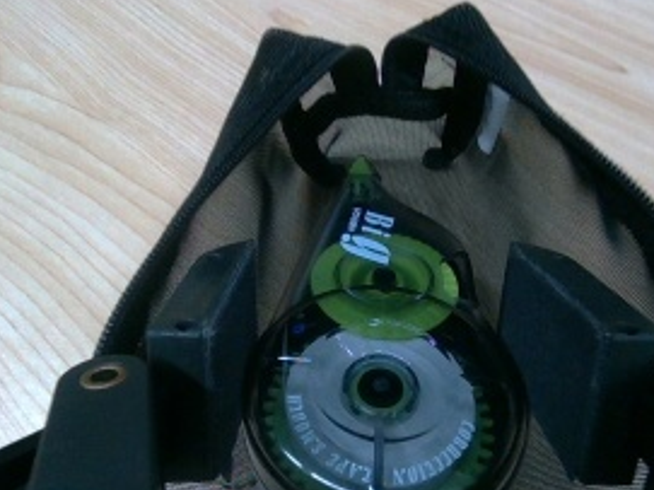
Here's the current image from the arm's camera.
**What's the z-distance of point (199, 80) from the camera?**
22.9 cm

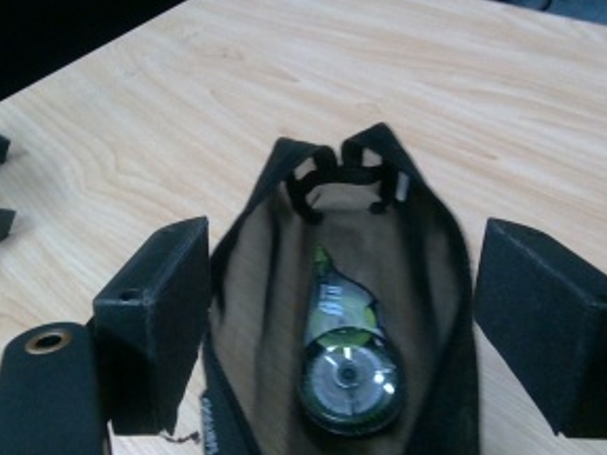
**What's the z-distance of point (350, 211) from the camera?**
27.0 cm

